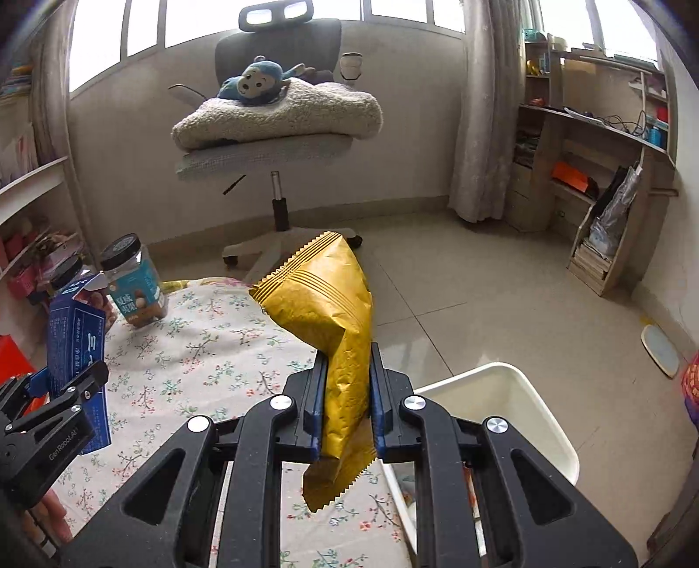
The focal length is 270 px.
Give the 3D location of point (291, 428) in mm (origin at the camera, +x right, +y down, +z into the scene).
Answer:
(-17, 42, 70)

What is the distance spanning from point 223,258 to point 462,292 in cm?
99.7

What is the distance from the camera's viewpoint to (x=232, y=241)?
48.97 inches

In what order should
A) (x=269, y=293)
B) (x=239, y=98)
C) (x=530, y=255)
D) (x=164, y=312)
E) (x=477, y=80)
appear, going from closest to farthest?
(x=269, y=293), (x=164, y=312), (x=239, y=98), (x=477, y=80), (x=530, y=255)

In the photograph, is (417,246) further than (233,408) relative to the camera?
Yes

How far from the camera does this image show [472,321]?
0.77 m

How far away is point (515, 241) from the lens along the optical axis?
3.848 ft

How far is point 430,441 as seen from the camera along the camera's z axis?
2.37 inches

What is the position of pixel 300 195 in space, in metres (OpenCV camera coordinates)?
(-0.239, -0.441, 1.245)

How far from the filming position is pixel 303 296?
10.4 centimetres

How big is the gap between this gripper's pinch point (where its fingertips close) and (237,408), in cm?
24.5

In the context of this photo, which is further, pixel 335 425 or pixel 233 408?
pixel 233 408

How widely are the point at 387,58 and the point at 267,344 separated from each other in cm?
132.8

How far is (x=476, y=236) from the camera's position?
121.2 cm

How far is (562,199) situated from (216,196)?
1934mm

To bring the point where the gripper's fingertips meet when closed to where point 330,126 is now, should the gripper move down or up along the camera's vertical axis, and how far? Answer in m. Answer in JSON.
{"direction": "up", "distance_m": 0.400}

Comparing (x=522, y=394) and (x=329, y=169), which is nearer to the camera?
(x=522, y=394)

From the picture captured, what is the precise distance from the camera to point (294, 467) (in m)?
0.23

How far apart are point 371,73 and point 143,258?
1211 millimetres

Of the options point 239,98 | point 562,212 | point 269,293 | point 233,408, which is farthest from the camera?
point 562,212

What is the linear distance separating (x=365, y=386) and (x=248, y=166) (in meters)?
0.62

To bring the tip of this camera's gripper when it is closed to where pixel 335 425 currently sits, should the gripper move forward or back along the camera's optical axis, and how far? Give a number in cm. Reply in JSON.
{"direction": "back", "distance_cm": 4.9}

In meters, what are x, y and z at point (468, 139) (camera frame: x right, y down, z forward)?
(0.557, -0.685, 1.036)

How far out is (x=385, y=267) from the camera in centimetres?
101.1

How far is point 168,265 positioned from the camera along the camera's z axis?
1102 millimetres

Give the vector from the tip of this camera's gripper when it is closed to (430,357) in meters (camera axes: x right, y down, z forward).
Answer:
(0.211, 0.151, 0.543)

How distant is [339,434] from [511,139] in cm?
148.3
